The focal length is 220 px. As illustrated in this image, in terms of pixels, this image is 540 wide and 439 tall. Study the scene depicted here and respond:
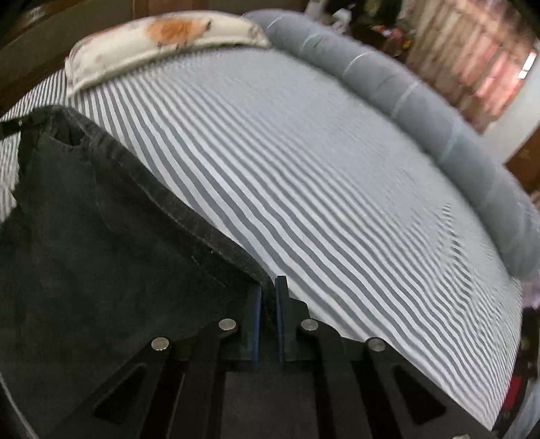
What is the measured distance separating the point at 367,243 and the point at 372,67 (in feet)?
1.87

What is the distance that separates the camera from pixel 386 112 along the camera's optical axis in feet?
1.69

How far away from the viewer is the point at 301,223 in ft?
0.83

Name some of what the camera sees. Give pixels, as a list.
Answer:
- pants (93, 255)

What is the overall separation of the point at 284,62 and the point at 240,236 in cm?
57.7

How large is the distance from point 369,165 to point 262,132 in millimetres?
195

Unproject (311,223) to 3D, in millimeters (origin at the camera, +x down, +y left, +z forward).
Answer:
(4, -49, 258)

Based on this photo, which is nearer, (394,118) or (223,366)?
(223,366)

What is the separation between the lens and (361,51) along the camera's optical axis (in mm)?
496

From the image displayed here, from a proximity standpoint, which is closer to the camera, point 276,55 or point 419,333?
point 419,333

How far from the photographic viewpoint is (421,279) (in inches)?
10.17

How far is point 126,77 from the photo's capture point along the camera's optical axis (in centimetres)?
33.9

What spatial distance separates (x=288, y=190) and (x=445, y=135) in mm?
543

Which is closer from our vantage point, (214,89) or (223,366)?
(223,366)

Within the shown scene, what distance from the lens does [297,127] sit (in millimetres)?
350

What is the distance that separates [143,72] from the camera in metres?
0.36

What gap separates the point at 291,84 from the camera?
0.44 meters

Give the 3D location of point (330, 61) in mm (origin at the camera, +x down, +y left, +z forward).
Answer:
(-503, -194, 537)
